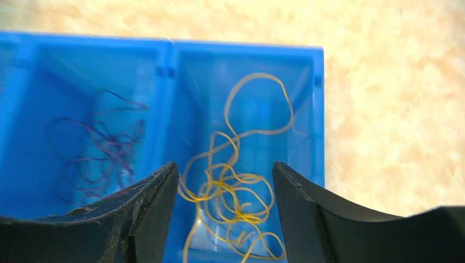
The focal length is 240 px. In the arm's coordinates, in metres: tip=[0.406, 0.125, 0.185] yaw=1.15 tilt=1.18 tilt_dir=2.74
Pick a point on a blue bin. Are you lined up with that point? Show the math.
Blue bin: pixel (72, 75)
Going straight down, the gripper lands at: (234, 188)
Error right in the picture ≈ -0.194 m
Error up in the picture ≈ 0.127 m
Picture right, in the arm's axes = (cos(yaw), sin(yaw)) = (cos(1.15), sin(1.15)) = (0.408, 0.913)
Picture up, in the arm's axes = (-sin(yaw), cos(yaw)) = (-0.913, 0.408)
Move = error right × picture right + error up × picture up = -0.194 × (0.408, 0.913) + 0.127 × (-0.913, 0.408) = (-0.195, -0.125) m
Target = tip + move = (0.406, 0.125) + (-0.195, -0.125) = (0.211, 0.000) m
Distance to move = √((-0.195)² + (-0.125)²) = 0.232 m
Lined up (within 0.02 m)? 0.232 ≥ 0.02, so no
